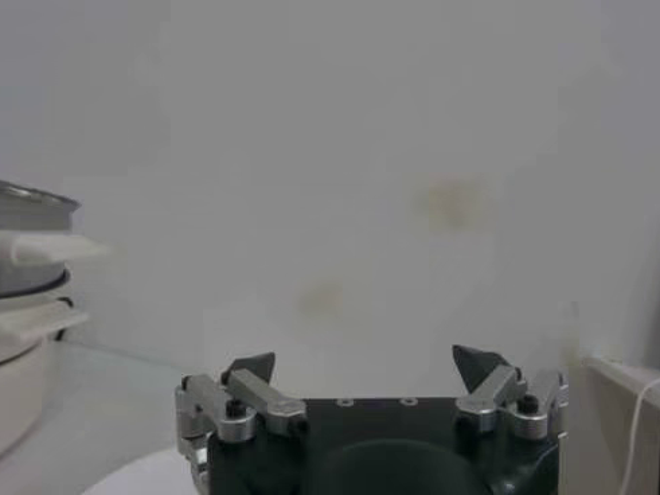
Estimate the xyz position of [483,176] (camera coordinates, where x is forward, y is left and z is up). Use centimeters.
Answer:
(62.0, -21.7, 10.0)

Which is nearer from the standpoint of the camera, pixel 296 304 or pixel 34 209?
pixel 34 209

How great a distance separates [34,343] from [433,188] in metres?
0.497

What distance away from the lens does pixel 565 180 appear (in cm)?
61.6

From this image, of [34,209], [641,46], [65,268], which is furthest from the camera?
[641,46]

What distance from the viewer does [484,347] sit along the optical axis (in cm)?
63.2

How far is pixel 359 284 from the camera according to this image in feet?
2.078

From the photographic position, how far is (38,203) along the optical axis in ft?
1.191

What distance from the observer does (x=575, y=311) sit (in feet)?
2.050

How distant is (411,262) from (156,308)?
374mm

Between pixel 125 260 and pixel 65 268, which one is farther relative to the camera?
pixel 125 260

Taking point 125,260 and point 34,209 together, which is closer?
point 34,209

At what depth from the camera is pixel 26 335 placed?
0.324 metres

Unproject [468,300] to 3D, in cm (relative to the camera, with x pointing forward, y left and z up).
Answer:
(62.9, -20.0, -7.6)

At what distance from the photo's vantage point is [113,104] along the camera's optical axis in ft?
2.147

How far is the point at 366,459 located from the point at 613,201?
640 millimetres

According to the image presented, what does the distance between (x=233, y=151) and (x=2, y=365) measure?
1.244 ft

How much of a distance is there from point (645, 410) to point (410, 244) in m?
0.340

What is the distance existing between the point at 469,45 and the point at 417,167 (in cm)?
18.4

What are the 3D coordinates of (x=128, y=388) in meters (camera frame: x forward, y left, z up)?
(0.555, 0.251, -0.175)

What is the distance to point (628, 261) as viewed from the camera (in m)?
0.619

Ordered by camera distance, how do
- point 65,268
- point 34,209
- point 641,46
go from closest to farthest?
point 34,209
point 65,268
point 641,46

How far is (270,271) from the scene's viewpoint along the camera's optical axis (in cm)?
63.7
